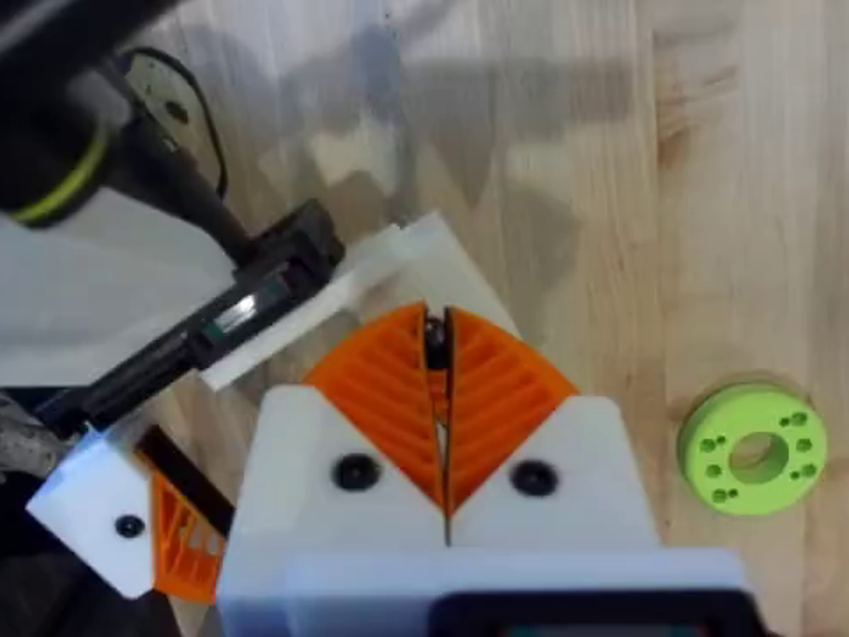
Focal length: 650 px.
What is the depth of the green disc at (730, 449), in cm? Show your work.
Real size ≈ 9.0 cm
Edges: (678, 449), (825, 449)
Apparent size = 825 - 678 = 147 px
Depth = focal length × real size / apparent size = 650 × 9.0 / 147 = 39.8 cm
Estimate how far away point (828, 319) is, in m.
0.40
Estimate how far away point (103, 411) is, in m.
0.20
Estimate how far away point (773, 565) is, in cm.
45.5
